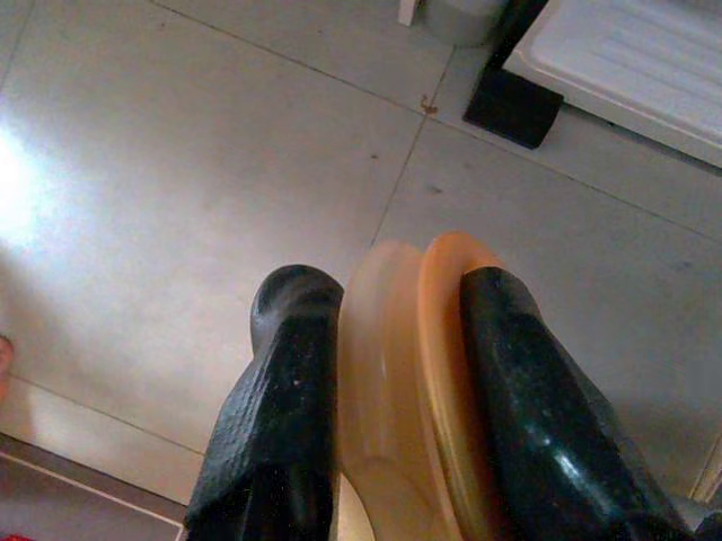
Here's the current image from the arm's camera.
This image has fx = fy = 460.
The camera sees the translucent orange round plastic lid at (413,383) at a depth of 0.070m.
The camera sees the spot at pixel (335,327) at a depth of 0.074m.
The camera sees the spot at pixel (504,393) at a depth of 0.060m.
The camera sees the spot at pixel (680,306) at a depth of 0.673m.
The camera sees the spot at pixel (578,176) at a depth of 0.662m.
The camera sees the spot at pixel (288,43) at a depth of 0.668m.
